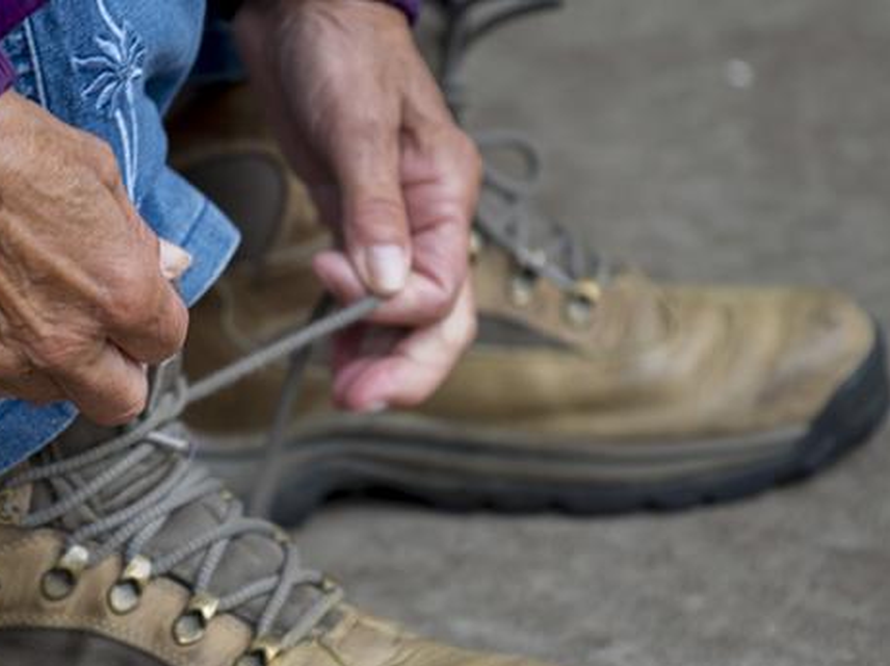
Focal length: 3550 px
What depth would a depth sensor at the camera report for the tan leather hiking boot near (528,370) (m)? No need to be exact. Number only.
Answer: 1.2
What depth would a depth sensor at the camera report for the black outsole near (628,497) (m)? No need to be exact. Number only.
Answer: 1.3
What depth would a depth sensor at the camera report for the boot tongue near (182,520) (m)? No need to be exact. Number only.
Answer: 1.0
